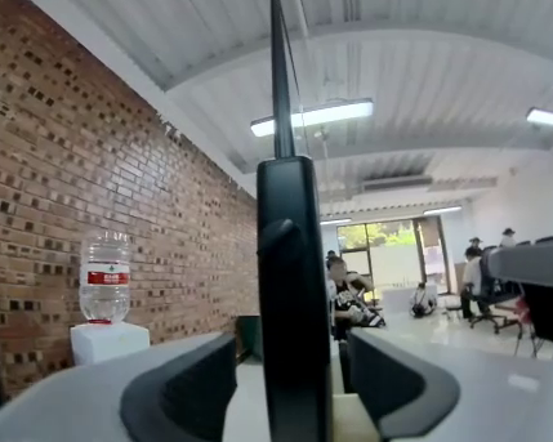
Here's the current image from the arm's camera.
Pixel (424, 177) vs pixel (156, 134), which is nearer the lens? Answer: Pixel (156, 134).
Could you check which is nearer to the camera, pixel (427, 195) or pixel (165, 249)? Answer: Pixel (165, 249).
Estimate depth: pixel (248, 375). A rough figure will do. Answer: 1.6 m.
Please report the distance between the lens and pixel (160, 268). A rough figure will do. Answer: 1.2 m.
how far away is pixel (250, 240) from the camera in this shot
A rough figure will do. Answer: 2.6 m.
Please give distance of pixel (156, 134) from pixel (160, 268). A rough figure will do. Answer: 1.0 m.
